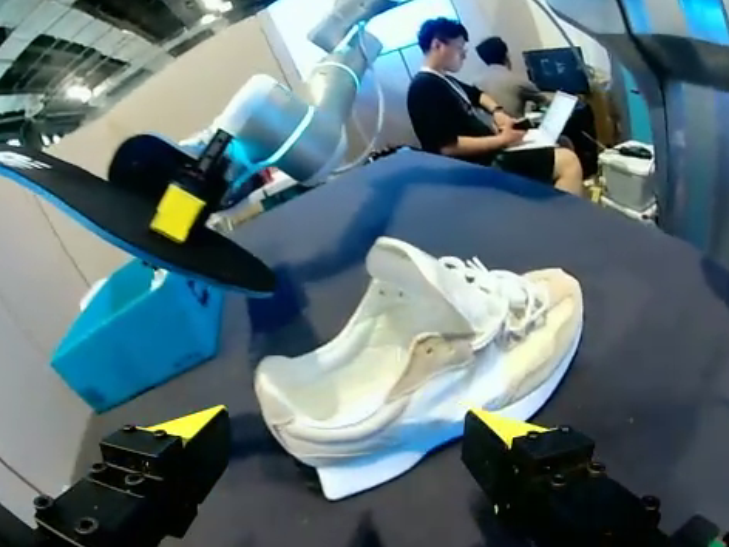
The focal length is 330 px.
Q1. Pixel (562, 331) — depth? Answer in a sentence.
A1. From the lens, pixel (562, 331) is about 0.22 metres away.

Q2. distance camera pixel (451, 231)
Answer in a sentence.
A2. From where the picture was taken, pixel (451, 231) is about 0.51 metres away.

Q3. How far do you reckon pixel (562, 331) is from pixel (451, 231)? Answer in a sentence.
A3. The estimated distance from pixel (451, 231) to pixel (562, 331) is 0.31 metres.

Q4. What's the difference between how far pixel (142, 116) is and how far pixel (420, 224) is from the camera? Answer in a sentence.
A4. Relative to the camera, pixel (142, 116) is deeper than pixel (420, 224) by 1.34 metres.

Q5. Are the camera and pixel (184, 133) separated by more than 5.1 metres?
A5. Nope.

